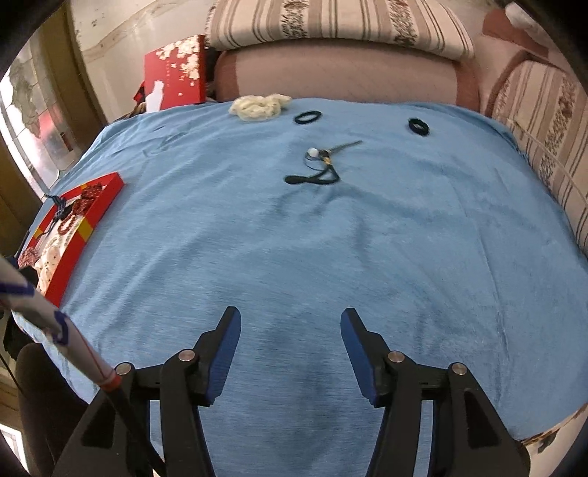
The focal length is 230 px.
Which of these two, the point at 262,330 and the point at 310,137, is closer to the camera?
the point at 262,330

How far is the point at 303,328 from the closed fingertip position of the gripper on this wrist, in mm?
34

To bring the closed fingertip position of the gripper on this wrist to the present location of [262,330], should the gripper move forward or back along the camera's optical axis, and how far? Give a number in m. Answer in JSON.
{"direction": "forward", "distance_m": 0.029}

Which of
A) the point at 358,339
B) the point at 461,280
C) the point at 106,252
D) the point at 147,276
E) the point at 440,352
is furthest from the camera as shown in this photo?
the point at 106,252

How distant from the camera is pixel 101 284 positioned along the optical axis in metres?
0.193

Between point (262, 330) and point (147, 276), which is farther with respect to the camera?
point (147, 276)

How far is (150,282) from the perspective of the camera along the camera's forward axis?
0.622 feet

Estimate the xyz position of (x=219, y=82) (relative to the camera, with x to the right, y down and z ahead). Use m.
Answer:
(-0.210, -0.508, 0.508)

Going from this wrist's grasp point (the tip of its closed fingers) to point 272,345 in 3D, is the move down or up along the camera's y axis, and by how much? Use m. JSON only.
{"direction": "down", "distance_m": 0.029}

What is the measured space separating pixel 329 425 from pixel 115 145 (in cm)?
81.1

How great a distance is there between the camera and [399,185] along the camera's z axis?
0.240 meters

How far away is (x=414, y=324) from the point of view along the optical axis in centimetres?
14.7

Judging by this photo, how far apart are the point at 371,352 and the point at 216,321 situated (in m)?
0.125

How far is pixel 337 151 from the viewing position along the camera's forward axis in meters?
0.292

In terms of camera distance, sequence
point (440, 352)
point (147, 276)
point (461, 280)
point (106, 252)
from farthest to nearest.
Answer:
point (106, 252), point (147, 276), point (461, 280), point (440, 352)

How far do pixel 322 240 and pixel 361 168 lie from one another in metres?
0.129

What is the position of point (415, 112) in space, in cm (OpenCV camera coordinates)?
(29.1, -32.7, 39.1)

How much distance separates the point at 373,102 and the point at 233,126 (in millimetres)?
376

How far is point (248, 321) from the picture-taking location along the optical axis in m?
0.164

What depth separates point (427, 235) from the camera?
194 mm

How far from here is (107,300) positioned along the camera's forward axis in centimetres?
18.0

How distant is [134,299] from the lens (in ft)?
0.588

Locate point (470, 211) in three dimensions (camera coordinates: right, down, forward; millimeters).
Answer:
(216, -49, 204)

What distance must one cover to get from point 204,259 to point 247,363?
0.344 ft

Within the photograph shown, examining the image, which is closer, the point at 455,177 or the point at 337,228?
the point at 337,228

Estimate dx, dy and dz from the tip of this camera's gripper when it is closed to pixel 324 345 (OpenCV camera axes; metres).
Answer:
(0.023, 0.029, 0.019)

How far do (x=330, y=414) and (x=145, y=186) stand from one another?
0.382 m
